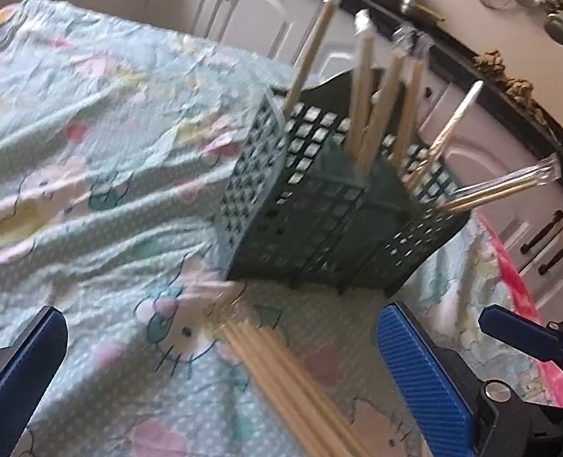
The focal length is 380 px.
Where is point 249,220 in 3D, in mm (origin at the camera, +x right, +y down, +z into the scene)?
(-20, -5, 242)

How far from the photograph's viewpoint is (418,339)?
0.096m

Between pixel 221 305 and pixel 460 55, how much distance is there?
4.048ft

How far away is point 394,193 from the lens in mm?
275

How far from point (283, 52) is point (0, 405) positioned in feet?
3.567

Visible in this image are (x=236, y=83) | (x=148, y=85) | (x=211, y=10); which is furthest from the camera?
(x=211, y=10)

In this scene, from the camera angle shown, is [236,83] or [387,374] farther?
[236,83]

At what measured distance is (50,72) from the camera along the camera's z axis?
0.342 m

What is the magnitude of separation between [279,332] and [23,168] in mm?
230

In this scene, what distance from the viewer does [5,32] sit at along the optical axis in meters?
0.355

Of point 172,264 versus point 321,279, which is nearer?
point 172,264

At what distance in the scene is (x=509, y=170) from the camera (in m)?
0.695

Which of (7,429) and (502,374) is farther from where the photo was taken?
(502,374)

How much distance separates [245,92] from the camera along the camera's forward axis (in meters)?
0.497

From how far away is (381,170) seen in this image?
0.296 m

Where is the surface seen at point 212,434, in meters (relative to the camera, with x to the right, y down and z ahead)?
(-0.034, 0.117, 0.192)

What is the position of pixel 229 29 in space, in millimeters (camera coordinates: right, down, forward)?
(-150, -640, 1112)

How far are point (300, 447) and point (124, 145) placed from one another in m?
0.283

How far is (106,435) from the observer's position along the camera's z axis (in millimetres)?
163

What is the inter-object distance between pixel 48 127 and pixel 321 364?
0.292 meters

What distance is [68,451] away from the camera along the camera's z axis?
146mm

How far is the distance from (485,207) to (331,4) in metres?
0.712

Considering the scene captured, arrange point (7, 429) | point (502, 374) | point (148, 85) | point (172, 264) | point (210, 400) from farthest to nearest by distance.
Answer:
1. point (148, 85)
2. point (502, 374)
3. point (172, 264)
4. point (210, 400)
5. point (7, 429)
